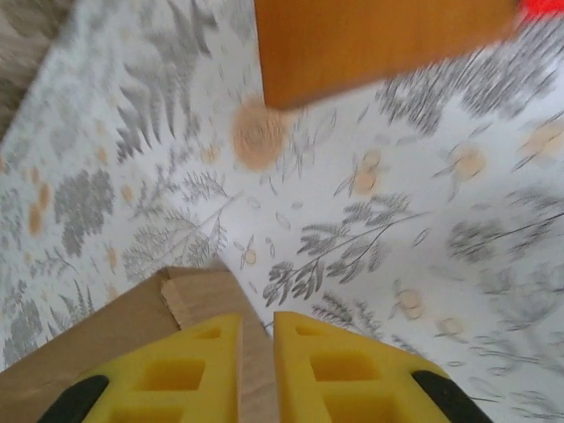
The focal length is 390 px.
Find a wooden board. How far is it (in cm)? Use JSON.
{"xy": [351, 15], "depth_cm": 18.5}
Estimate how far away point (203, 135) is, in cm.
27.7
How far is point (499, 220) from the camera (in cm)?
15.8
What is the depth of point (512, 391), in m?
0.15
